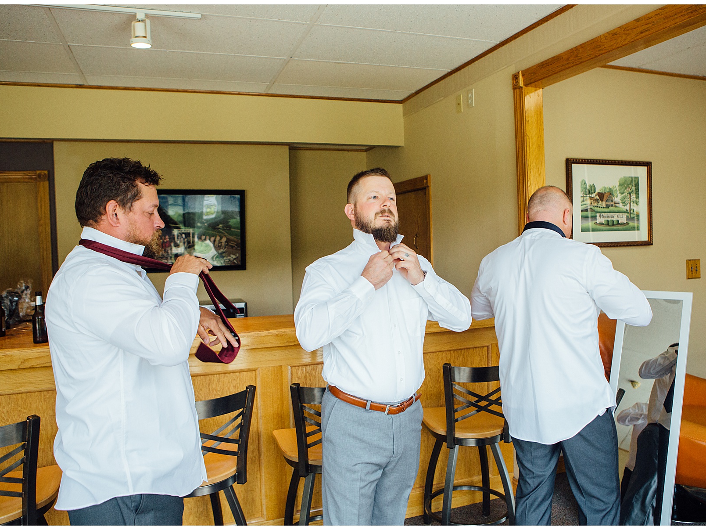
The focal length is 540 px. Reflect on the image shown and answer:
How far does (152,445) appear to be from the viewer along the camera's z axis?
4.84 ft

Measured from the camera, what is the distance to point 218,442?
228 cm

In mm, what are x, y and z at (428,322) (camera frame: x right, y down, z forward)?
(410, 314, 2945)

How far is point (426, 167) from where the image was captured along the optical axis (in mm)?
4723

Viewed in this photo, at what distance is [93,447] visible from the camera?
4.69ft

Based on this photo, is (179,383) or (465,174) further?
(465,174)

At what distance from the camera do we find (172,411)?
1.53m

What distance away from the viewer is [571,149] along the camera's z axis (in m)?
3.67

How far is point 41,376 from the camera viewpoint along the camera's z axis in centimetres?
238

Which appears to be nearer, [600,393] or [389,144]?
[600,393]

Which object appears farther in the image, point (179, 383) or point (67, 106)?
point (67, 106)

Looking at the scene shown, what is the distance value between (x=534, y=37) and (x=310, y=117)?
222cm

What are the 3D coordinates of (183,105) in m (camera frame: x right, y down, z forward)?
(-1.44, -1.36, 4.62)

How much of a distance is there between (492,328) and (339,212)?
3287mm

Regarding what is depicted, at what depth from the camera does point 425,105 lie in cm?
465

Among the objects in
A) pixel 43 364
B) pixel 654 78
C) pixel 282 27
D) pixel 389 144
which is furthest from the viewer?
pixel 389 144

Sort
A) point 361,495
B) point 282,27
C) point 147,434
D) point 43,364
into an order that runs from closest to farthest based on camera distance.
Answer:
1. point 147,434
2. point 361,495
3. point 43,364
4. point 282,27

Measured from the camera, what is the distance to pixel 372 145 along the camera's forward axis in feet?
16.8

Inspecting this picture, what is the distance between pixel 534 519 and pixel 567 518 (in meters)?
0.79

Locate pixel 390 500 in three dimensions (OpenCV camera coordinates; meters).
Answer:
(0.13, 0.82, 1.88)

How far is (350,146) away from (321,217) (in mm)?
916

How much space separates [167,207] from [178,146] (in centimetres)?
58

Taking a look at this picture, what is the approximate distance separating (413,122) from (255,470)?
3372 mm
